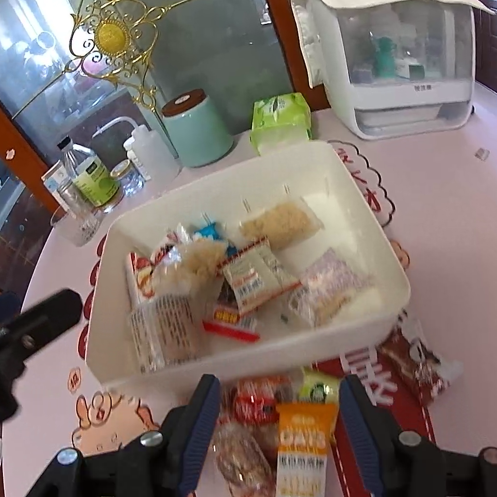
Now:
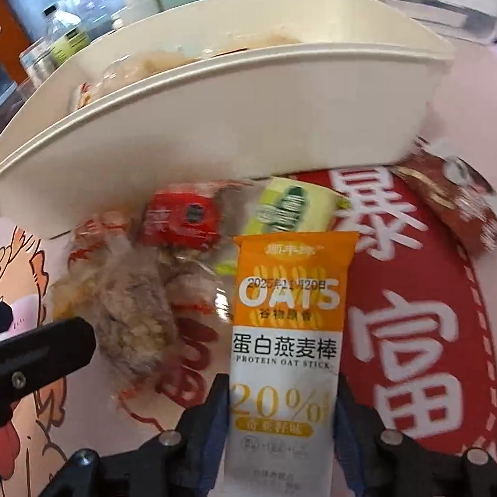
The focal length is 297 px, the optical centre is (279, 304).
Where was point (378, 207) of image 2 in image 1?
[368, 379]
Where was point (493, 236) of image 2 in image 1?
[438, 390]
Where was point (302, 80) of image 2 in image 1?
[318, 340]
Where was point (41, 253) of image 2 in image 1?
[146, 408]
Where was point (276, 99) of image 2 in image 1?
[304, 347]
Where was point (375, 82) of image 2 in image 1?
[360, 328]
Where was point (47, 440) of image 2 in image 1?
out of view
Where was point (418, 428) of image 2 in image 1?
out of view
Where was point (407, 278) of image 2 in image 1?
hidden
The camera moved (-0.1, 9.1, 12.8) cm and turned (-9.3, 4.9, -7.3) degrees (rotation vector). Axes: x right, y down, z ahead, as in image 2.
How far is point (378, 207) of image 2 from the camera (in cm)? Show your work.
In image 1: (368, 379)
Lens distortion: too large to triangulate
Estimated depth ≈ 15.6 cm
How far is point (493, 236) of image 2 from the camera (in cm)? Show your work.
In image 1: (438, 390)
Lens distortion: too large to triangulate
Estimated depth ≈ 12.6 cm
